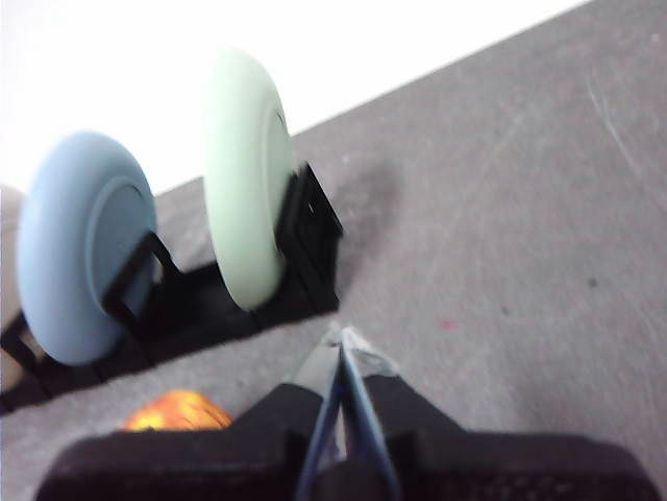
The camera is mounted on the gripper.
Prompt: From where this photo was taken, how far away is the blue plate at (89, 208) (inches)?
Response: 14.0 in

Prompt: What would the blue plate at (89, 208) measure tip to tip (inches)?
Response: 7.0 in

